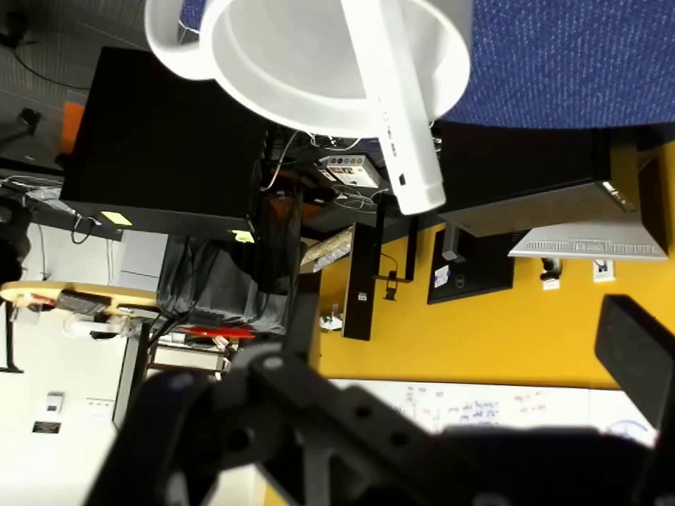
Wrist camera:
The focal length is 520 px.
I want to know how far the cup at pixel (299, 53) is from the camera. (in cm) Estimated at 20.3 cm.
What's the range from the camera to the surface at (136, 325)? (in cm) Approximately 197.6 cm.
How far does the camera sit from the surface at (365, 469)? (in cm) That's 8.2 cm.
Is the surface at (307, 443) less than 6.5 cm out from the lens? no
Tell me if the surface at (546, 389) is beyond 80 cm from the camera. yes
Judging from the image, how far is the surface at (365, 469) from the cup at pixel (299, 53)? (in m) approx 0.166 m
